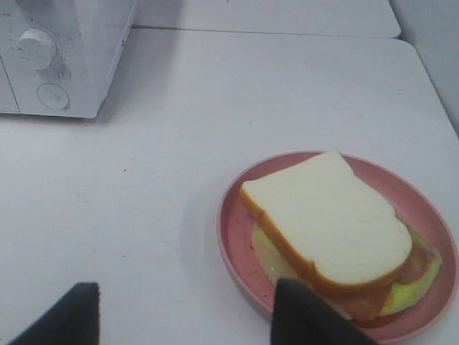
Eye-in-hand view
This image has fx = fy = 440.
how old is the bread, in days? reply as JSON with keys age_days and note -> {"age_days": null, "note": "can't tell the bread's age from a photo"}
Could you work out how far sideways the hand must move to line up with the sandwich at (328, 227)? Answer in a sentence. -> The left-right offset of the sandwich at (328, 227) with respect to the end effector is 0.12 metres to the right.
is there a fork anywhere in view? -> No, no fork in view.
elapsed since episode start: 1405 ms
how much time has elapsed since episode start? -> 1405 ms
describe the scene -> A sandwich on white bread sits on a round pink plate on a pale, whitish surface. A grey object with round knob-like parts is at the top left. Dark, blurry gripper tips show along the bottom edge.
